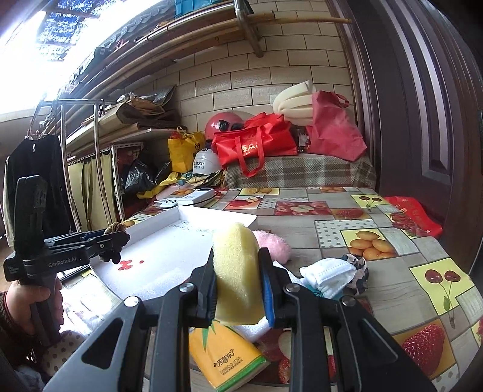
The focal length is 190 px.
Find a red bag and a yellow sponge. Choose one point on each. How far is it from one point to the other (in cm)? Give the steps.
Red bag: pixel (265, 131), depth: about 81.0 cm
Yellow sponge: pixel (235, 245), depth: about 9.9 cm
Gap across the image: about 38.1 cm
Depth gap = 81.0 - 9.9 = 71.1 cm
Total distance = sqrt(gap across the image^2 + depth gap^2) = sqrt(38.1^2 + 71.1^2) = 80.7 cm
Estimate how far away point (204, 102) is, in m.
1.181
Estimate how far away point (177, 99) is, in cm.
122.2
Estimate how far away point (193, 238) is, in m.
0.401
